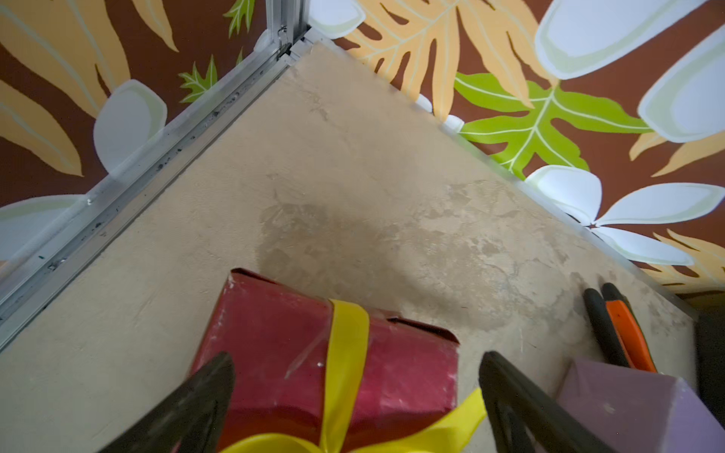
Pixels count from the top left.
Q: How far left or right should I steer the arm to line up with the dark red gift box at pixel (268, 324)? Roughly is fine.
A: Left 4 centimeters.
Q: How much left-right adjustment before the fingers are lined up with the yellow ribbon at pixel (446, 436)? Roughly is fine.
A: Right 4 centimeters.
Q: I'm the arm. In my wrist camera, how far is the yellow ribbon at pixel (446, 436) above or below where I'm pointing? Roughly is fine.
A: Down 6 centimeters.
Q: How far away does the yellow ribbon at pixel (446, 436) sit from the point where this was shot? Roughly is fine.
A: Approx. 13 centimeters.
